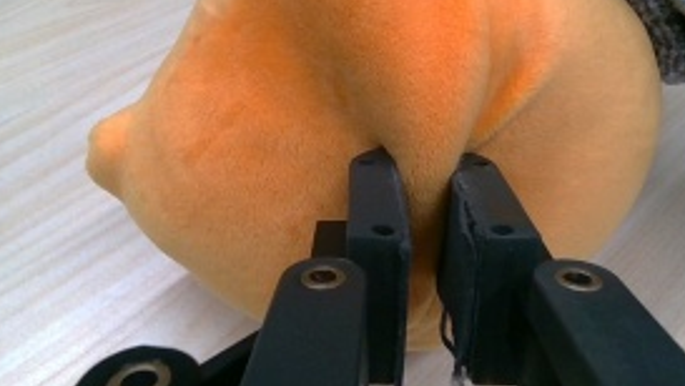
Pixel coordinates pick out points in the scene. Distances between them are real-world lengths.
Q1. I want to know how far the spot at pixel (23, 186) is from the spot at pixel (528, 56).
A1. 0.180 m

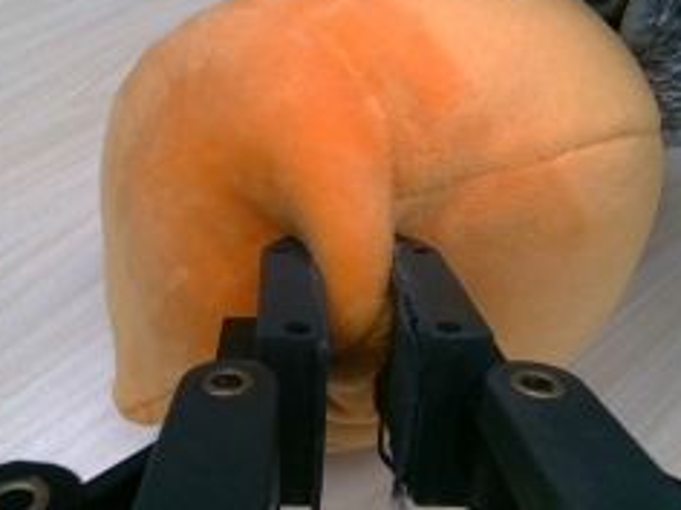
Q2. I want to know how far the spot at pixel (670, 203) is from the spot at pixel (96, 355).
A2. 0.208 m

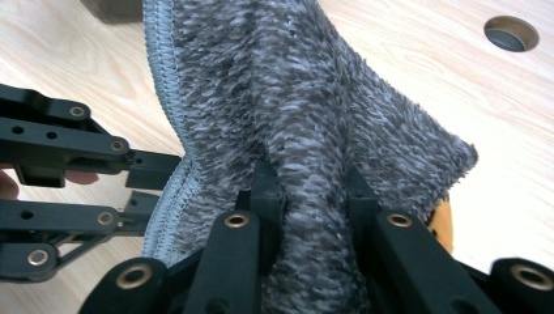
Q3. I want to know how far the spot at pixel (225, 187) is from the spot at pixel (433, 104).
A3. 0.229 m

